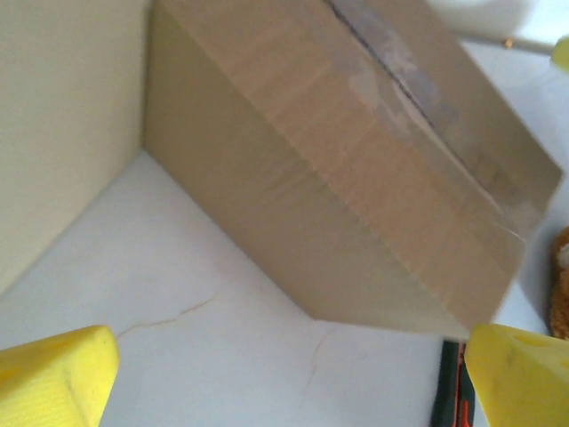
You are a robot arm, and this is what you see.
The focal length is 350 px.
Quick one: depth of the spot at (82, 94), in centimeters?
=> 14.0 centimeters.
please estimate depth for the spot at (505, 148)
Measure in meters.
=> 0.193 meters.
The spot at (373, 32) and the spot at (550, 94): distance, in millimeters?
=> 511 millimeters.
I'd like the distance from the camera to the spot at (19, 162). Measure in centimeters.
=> 13.8 centimeters.
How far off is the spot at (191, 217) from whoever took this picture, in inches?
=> 11.2 inches.
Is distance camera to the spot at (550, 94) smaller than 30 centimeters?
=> Nope.
